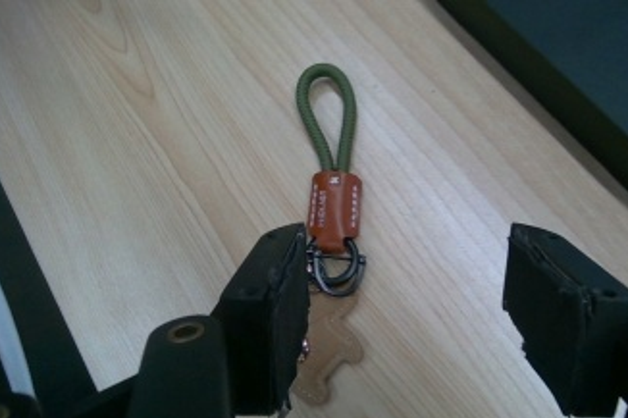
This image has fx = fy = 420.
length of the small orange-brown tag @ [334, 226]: 0.04 meters
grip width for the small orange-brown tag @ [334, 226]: 0.02 meters
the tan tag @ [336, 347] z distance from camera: 0.19 meters
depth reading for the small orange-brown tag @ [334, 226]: 0.20 meters
